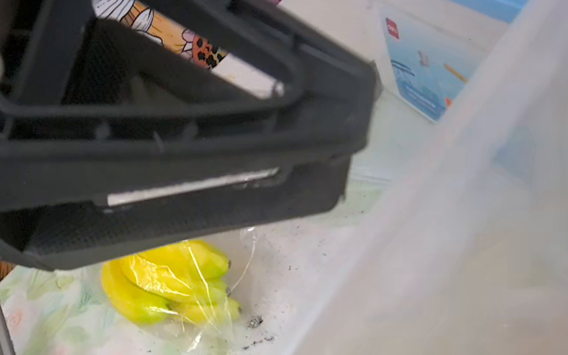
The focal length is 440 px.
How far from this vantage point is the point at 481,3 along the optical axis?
0.286 metres

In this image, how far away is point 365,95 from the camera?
9.1 centimetres

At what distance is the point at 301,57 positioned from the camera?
0.092 metres

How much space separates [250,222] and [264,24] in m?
0.039

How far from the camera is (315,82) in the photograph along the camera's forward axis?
0.092 m

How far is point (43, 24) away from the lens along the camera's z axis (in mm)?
84

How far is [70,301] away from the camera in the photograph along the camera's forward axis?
0.491 m

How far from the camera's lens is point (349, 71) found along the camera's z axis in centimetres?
9.1

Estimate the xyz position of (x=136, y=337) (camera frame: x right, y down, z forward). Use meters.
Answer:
(-0.154, 0.156, 0.427)

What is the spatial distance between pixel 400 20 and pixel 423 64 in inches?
1.52

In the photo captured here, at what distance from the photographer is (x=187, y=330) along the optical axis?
413 millimetres

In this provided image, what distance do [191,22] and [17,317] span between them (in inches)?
22.31

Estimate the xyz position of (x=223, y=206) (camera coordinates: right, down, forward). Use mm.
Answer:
(-15, 7, 106)

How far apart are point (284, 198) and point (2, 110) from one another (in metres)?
0.062

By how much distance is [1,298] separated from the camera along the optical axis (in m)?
0.542

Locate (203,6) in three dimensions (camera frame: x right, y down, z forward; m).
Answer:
(-0.016, -0.029, 0.089)

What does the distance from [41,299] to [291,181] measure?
534mm
